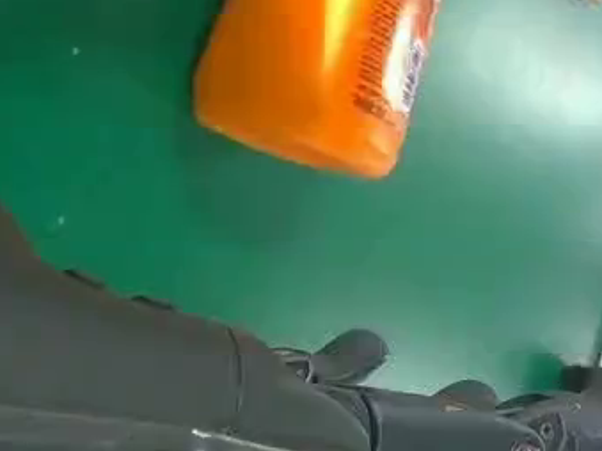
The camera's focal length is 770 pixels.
Which sits further from the lens, point 542,71 or point 393,71?
I'd go with point 542,71.
Measure point 528,59 to point 542,71, straight line. Round it.
They're about 1 inch apart.
is the camera less than 10 inches away from point 528,59
No.
Figure out whether point 233,240 or point 473,244 is nearer the camera.
Point 233,240, it seems.
From the viewpoint of this shot, is point 407,59 under 19 inches away?
Yes.
Quick one: depth of point 73,240? Round it.
Its depth is about 12 inches.
Using depth, how far is point 233,240 from point 393,71? Round it.
roughly 4 inches
